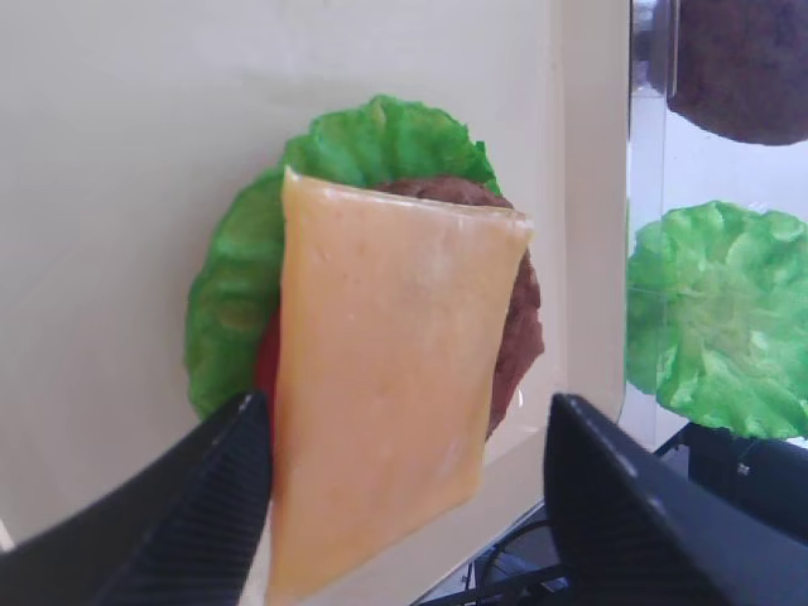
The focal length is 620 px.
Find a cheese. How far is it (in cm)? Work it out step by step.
Location: (385, 380)
Edge pixels: (392, 545), (408, 197)
Apparent span = sqrt((408 - 392)**2 + (545 - 197)**2) = 348 px
Actual span ~ 7.9 cm
Distance from the camera = focal length * actual span / apparent span = 620 * 7.9 / 348 = 14.1 cm
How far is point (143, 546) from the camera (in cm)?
6.8
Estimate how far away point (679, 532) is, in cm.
7.2
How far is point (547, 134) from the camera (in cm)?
24.8
